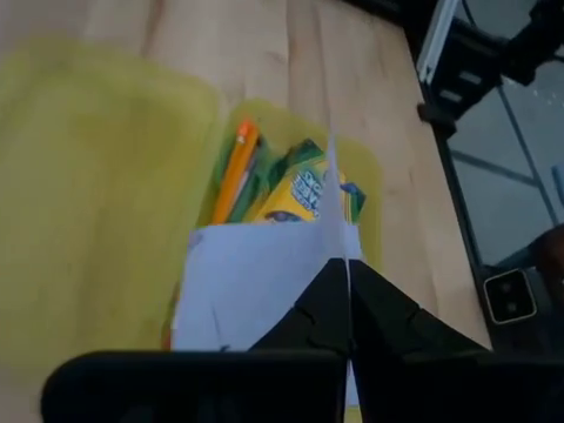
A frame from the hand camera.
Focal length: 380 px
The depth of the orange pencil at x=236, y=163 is 28.7cm.
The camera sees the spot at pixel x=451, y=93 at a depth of 65.0cm.
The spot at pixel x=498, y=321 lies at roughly 32.4cm from the camera.
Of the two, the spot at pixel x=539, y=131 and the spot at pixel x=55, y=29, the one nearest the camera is the spot at pixel x=55, y=29.
